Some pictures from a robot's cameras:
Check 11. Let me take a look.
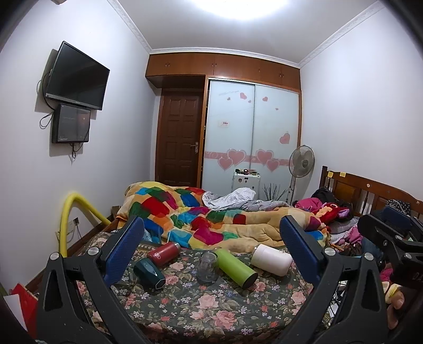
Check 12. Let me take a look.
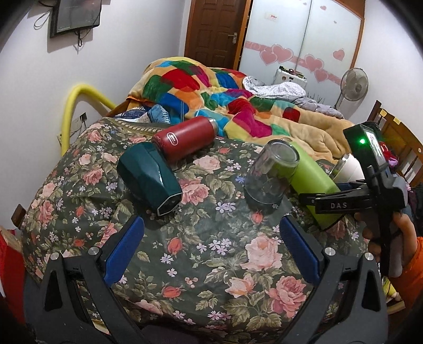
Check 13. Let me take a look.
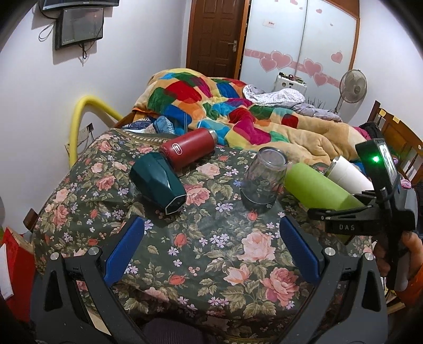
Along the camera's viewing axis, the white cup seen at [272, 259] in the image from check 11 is 43.3 centimeters out.
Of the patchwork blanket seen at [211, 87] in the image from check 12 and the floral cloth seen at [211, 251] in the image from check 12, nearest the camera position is the floral cloth.
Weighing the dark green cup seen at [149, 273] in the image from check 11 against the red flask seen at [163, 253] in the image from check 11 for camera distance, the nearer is the dark green cup.
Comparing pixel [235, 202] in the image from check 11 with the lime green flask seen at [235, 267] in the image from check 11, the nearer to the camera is the lime green flask seen at [235, 267] in the image from check 11.
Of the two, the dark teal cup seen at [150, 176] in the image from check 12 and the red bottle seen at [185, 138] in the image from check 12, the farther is the red bottle.
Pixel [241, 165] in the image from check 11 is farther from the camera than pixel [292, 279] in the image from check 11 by 195.7 centimeters.
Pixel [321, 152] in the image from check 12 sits 52.8 centimeters from the camera.
